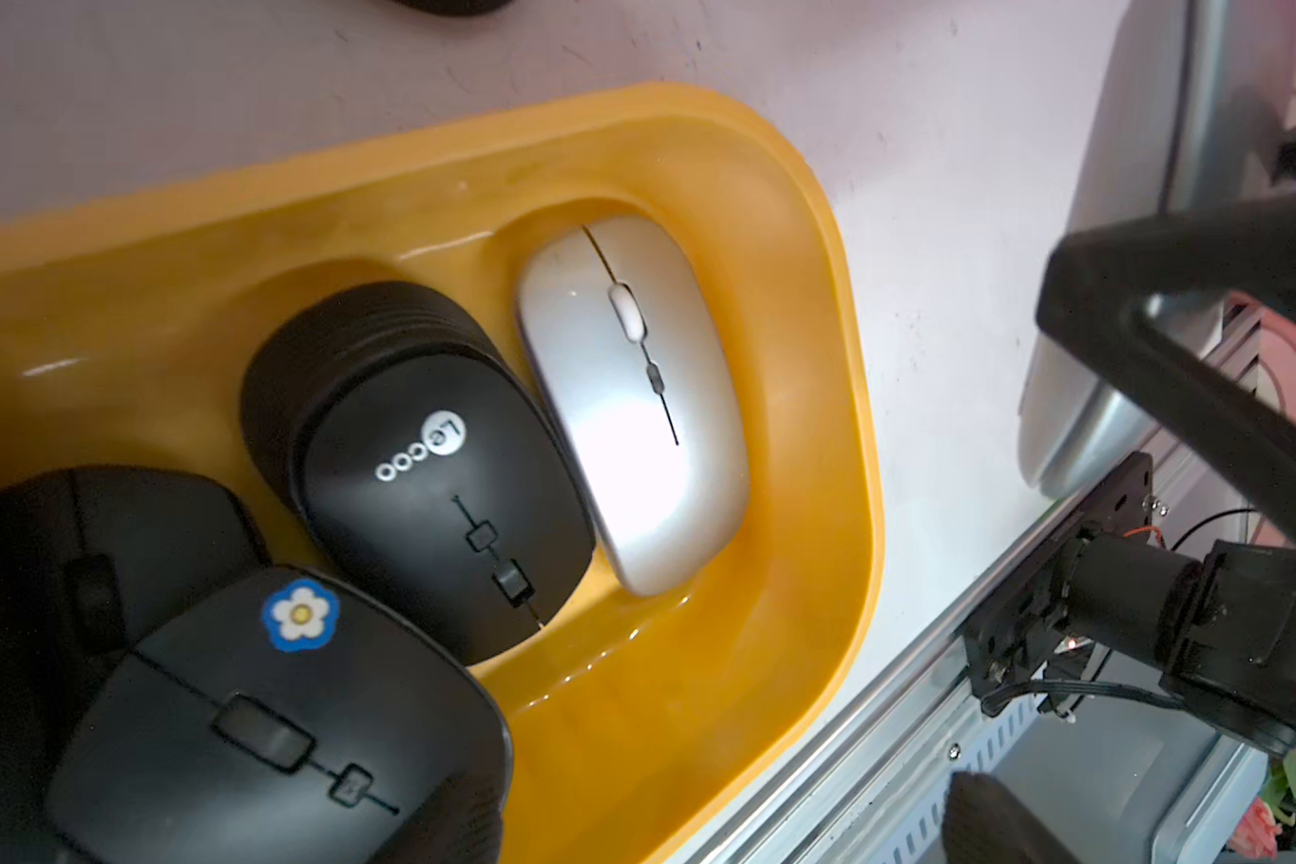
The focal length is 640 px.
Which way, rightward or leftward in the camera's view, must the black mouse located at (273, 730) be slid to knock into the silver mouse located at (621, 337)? Rightward
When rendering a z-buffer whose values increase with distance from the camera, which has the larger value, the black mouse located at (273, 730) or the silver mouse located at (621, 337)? The silver mouse
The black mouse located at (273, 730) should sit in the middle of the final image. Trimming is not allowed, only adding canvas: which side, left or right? Left
